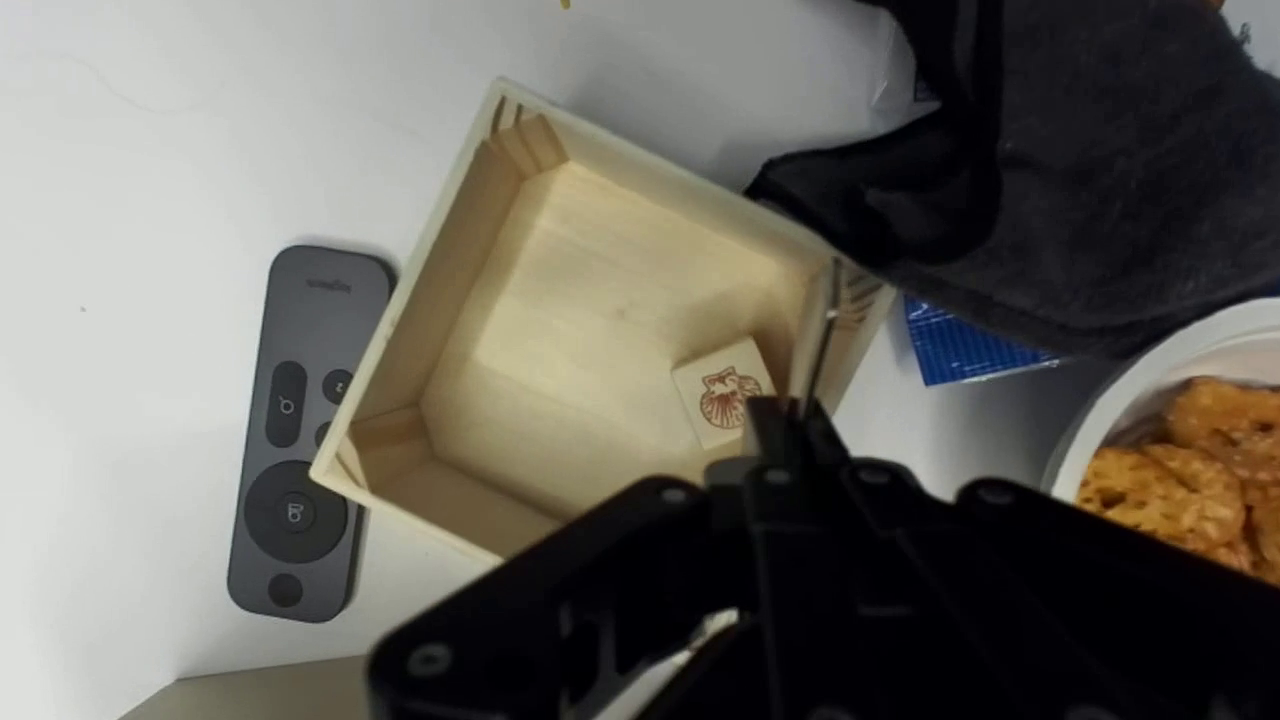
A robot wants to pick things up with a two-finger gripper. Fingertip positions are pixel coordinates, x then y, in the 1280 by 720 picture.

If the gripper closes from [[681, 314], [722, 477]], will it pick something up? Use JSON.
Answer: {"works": true}

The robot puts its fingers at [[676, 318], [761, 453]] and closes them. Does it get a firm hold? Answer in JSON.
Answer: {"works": true}

